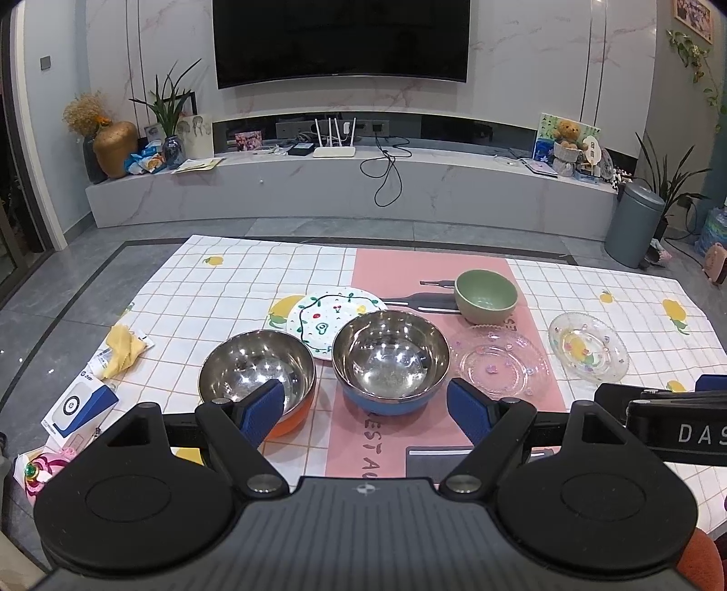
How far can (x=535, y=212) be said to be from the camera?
4.849 feet

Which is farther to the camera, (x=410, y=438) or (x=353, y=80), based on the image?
(x=353, y=80)

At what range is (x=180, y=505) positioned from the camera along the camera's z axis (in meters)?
0.047

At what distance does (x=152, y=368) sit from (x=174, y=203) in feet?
4.978

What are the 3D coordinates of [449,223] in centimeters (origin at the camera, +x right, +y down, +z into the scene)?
(41.1, -39.0, 156.9)

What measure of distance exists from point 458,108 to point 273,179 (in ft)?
3.175

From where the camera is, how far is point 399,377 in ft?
1.245

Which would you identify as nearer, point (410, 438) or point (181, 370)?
point (410, 438)

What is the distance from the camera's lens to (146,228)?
1.632 metres

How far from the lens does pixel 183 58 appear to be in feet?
4.124

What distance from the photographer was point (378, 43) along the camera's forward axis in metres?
1.169

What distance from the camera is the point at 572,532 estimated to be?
0.039 metres

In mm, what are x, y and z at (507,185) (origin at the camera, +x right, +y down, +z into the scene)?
(664, -554, 1411)

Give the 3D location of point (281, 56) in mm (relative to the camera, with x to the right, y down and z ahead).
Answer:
(-382, -1144, 1223)

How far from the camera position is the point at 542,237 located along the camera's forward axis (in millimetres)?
1516

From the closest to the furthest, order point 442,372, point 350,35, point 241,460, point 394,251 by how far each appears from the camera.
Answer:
1. point 241,460
2. point 442,372
3. point 394,251
4. point 350,35

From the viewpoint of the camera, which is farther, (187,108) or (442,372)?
(187,108)

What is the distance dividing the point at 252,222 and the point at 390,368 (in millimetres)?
1431

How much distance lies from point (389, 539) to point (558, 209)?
1.777 m

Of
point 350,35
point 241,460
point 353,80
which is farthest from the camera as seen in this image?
point 353,80

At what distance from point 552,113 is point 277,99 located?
4.648 feet

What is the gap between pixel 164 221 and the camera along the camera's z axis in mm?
1647

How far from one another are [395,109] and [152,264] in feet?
4.529
